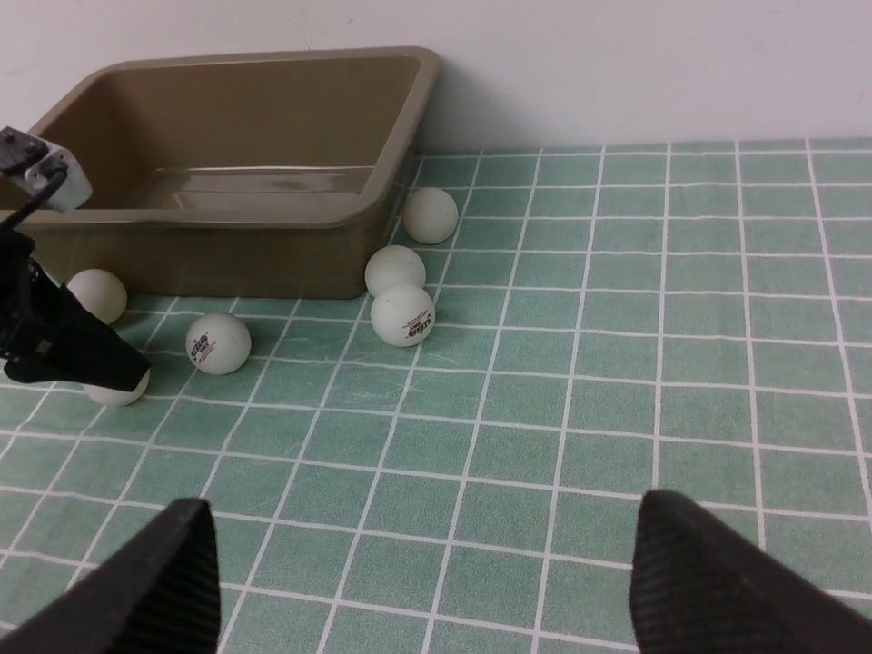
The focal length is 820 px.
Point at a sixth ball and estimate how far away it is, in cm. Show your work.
Location: (431, 213)
Edge pixels: (401, 216), (458, 216)
Apparent size = 458 − 401 = 57 px
Physical size ≈ 4.0 cm
Distance = focal length × physical size ÷ apparent size = 820 × 4.0 ÷ 57 = 57.5 cm
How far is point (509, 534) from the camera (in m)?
0.416
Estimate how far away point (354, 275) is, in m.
0.545
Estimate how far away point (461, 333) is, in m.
0.527
